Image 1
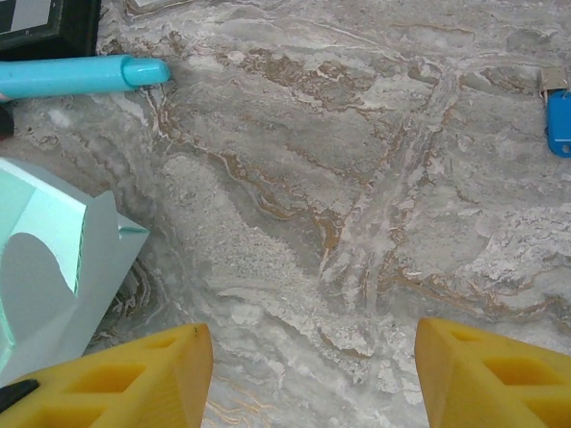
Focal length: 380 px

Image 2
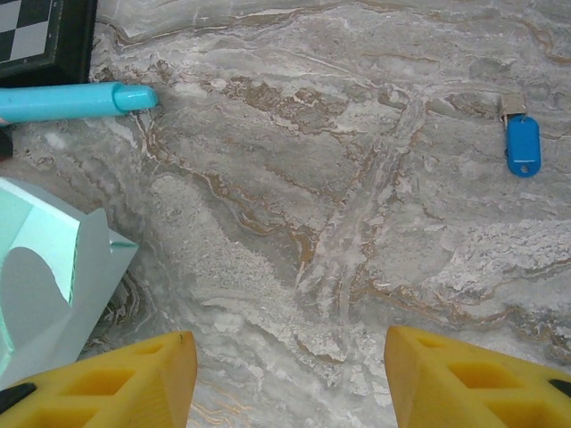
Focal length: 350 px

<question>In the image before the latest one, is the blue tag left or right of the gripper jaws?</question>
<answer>Right.</answer>
